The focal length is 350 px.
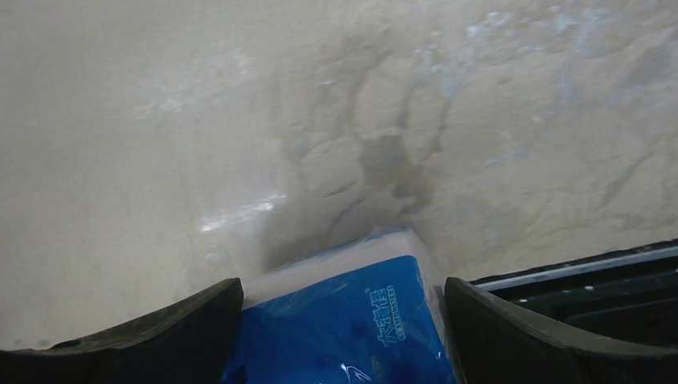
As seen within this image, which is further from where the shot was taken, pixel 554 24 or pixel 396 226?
pixel 396 226

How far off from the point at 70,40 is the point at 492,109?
20.8 centimetres

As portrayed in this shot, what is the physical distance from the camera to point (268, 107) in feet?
0.58

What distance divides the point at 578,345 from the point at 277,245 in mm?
162

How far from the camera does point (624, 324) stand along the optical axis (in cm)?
19.8

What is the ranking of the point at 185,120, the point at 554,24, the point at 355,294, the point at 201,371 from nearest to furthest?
the point at 201,371, the point at 355,294, the point at 554,24, the point at 185,120

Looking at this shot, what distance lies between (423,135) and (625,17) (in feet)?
0.33

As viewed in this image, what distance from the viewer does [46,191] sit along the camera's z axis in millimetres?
206

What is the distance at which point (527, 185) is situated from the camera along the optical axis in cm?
18.2

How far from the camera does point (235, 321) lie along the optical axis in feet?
0.44

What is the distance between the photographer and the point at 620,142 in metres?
0.17

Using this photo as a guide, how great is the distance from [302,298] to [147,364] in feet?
0.21

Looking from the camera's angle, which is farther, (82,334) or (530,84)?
(82,334)

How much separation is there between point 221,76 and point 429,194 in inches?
4.80

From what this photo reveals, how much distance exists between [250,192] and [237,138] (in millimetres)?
31

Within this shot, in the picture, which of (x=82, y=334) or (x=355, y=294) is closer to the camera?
(x=355, y=294)

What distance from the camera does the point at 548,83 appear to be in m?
0.16

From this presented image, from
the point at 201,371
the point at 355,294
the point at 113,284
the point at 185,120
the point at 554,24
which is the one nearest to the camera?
the point at 201,371

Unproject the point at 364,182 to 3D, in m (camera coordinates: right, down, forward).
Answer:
(0.014, -0.005, 0.188)

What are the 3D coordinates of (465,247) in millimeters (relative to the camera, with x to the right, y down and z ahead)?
(72, 32, 198)

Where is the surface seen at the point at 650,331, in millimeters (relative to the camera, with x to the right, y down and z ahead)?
(182, 81, 198)

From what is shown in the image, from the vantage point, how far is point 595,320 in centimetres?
19.8

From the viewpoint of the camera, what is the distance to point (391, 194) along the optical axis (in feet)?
0.62
